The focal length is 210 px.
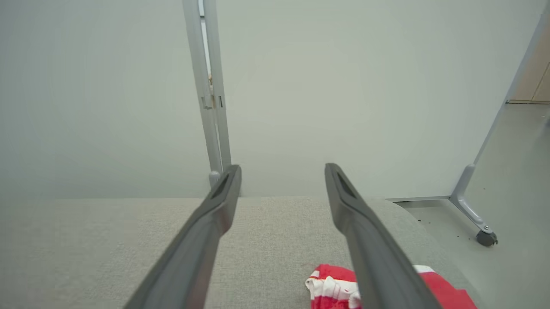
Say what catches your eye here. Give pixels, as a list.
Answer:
- castor (487, 238)

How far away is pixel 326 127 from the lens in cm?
65.8

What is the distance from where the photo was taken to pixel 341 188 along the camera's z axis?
0.090m

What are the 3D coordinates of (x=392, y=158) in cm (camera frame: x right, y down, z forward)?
(40.0, 1.5, 71.4)

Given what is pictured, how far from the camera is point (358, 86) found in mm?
607

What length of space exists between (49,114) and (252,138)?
0.588m

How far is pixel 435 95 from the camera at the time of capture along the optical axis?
2.038 feet

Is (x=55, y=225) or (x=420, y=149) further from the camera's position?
(x=420, y=149)

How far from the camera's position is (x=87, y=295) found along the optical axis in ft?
0.808

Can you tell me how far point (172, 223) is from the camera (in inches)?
13.88

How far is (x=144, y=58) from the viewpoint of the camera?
0.546 metres

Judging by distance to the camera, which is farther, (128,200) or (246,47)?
(246,47)

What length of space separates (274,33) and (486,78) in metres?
0.632

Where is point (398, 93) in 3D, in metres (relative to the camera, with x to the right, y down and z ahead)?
(0.364, -0.178, 0.618)

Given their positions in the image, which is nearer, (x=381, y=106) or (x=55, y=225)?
(x=55, y=225)

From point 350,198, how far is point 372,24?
620mm

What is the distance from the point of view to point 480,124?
66.5 cm

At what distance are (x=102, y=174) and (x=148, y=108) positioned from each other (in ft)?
0.972
